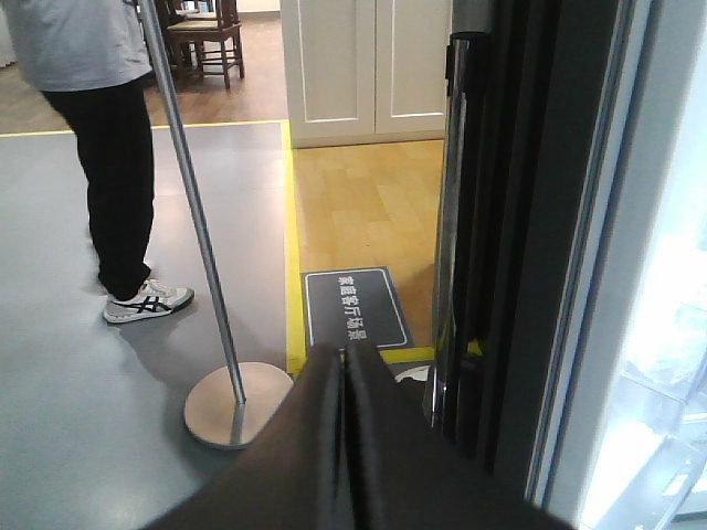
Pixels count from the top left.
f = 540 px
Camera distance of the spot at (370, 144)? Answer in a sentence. The spot at (370, 144) appears at a camera distance of 318.2 centimeters.
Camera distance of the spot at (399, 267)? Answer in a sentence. The spot at (399, 267) appears at a camera distance of 196.4 centimeters.
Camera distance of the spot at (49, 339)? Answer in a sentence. The spot at (49, 339) appears at a camera distance of 169.7 centimeters.
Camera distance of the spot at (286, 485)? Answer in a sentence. The spot at (286, 485) appears at a camera distance of 6.7 centimeters.
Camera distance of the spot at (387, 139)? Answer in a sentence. The spot at (387, 139) appears at a camera distance of 322.2 centimeters.
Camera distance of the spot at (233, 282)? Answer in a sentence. The spot at (233, 282) appears at a camera distance of 193.4 centimeters.
